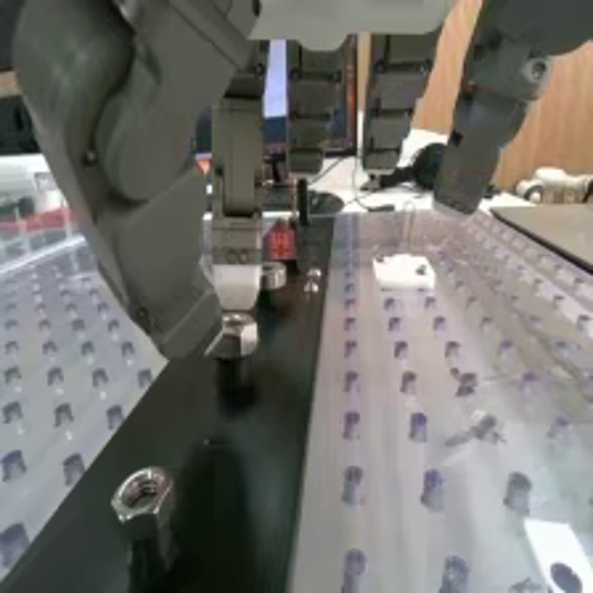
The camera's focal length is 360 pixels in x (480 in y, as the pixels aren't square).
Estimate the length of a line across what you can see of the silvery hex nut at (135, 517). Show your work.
Real size ≈ 1.1 cm
Edge pixels: (117, 517), (170, 517)
Size in the image = 170 - 117 = 53 px
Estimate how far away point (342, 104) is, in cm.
101.8
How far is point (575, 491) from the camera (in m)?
0.105
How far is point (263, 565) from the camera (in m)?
0.086
